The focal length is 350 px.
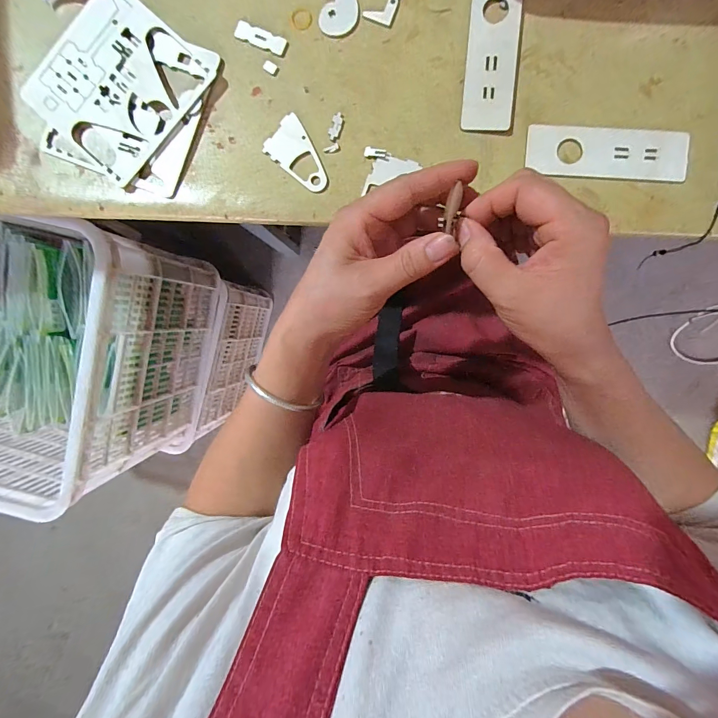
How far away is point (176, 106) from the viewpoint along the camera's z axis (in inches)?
13.55

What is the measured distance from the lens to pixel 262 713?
0.468ft

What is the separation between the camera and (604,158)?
31.8 centimetres

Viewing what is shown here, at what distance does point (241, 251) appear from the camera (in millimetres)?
1117

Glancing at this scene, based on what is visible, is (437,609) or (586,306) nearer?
(437,609)

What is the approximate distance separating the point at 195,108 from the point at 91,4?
0.144 meters

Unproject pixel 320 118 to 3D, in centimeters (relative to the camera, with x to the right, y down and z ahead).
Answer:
(-3.6, -23.1, 33.6)

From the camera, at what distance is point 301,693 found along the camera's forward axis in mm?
144

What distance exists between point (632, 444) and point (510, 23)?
1.255 feet

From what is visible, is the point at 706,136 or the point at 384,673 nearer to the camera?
the point at 384,673

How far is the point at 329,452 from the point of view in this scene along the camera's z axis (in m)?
0.245

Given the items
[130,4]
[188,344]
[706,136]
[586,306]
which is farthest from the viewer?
[188,344]

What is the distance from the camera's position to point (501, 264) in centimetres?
21.1

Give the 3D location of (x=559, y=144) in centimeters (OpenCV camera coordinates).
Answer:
(18.9, -20.3, 32.0)

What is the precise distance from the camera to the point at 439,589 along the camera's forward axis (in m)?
0.174

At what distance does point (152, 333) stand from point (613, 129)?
0.686m

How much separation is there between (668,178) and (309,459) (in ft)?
1.330

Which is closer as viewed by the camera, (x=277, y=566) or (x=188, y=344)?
(x=277, y=566)

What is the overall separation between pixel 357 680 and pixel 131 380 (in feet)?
1.957

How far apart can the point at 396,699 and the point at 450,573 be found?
57 mm

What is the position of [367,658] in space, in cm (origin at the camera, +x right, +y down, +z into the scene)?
(0.4, 12.7, 15.3)

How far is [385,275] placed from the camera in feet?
0.766

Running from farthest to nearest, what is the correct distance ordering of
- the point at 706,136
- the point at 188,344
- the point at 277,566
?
the point at 188,344
the point at 706,136
the point at 277,566
